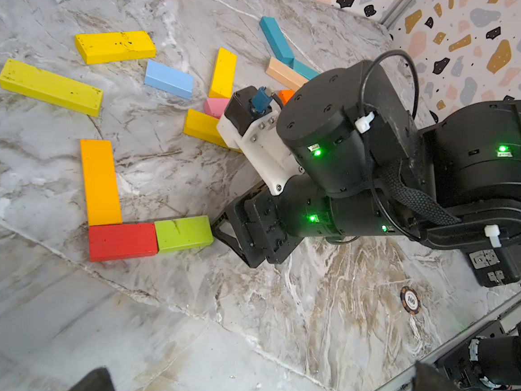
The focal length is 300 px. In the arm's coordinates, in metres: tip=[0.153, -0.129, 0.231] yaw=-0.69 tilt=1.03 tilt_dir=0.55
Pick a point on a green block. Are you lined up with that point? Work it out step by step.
Green block: at (181, 234)
Going straight down, the gripper lands at: (143, 380)
Offset right in the picture: about 0.015 m
Offset up in the picture: about 0.130 m
Picture right, in the arm's axes = (cos(yaw), sin(yaw)) = (cos(-0.69), sin(-0.69)) = (0.771, -0.637)
Picture up, in the arm's axes = (-sin(yaw), cos(yaw)) = (0.637, 0.771)
Move = offset right * picture right + offset up * picture up = 0.015 * (0.771, -0.637) + 0.130 * (0.637, 0.771) = (0.094, 0.091) m
Goal = tip + move = (0.153, -0.129) + (0.094, 0.091) = (0.247, -0.038) m
Length of the move = sqrt(0.094^2 + 0.091^2) = 0.131 m
Lined up (within 0.02 m)? 0.131 >= 0.02, so no
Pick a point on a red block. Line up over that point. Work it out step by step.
Red block: at (121, 241)
Going straight down, the gripper lands at: (143, 380)
Offset right in the picture: about -0.042 m
Offset up in the picture: about 0.112 m
Picture right, in the arm's axes = (cos(yaw), sin(yaw)) = (cos(-0.69), sin(-0.69)) = (0.771, -0.637)
Picture up, in the arm's axes = (-sin(yaw), cos(yaw)) = (0.637, 0.771)
Move = offset right * picture right + offset up * picture up = -0.042 * (0.771, -0.637) + 0.112 * (0.637, 0.771) = (0.039, 0.113) m
Goal = tip + move = (0.153, -0.129) + (0.039, 0.113) = (0.192, -0.016) m
Length of the move = sqrt(0.039^2 + 0.113^2) = 0.120 m
Lined up before the move (within 0.02 m)? 0.120 >= 0.02, so no
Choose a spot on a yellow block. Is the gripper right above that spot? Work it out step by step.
Yellow block: at (23, 78)
Going straight down, the gripper lands at: (143, 380)
Offset right in the picture: about -0.164 m
Offset up in the picture: about 0.257 m
Picture right, in the arm's axes = (cos(yaw), sin(yaw)) = (cos(-0.69), sin(-0.69)) = (0.771, -0.637)
Picture up, in the arm's axes = (-sin(yaw), cos(yaw)) = (0.637, 0.771)
Move = offset right * picture right + offset up * picture up = -0.164 * (0.771, -0.637) + 0.257 * (0.637, 0.771) = (0.037, 0.303) m
Goal = tip + move = (0.153, -0.129) + (0.037, 0.303) = (0.190, 0.174) m
Length of the move = sqrt(0.037^2 + 0.303^2) = 0.305 m
Lined up (within 0.02 m)? 0.305 >= 0.02, so no
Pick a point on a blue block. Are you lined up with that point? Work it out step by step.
Blue block: at (166, 78)
Going straight down, the gripper lands at: (143, 380)
Offset right in the picture: about -0.030 m (as if seen from straight overhead; perspective puts the point's pixel right of the landing spot)
Offset up in the picture: about 0.324 m
Picture right, in the arm's axes = (cos(yaw), sin(yaw)) = (cos(-0.69), sin(-0.69)) = (0.771, -0.637)
Picture up, in the arm's axes = (-sin(yaw), cos(yaw)) = (0.637, 0.771)
Move = offset right * picture right + offset up * picture up = -0.030 * (0.771, -0.637) + 0.324 * (0.637, 0.771) = (0.183, 0.269) m
Goal = tip + move = (0.153, -0.129) + (0.183, 0.269) = (0.336, 0.140) m
Length of the move = sqrt(0.183^2 + 0.269^2) = 0.325 m
Lined up (within 0.02 m)? 0.325 >= 0.02, so no
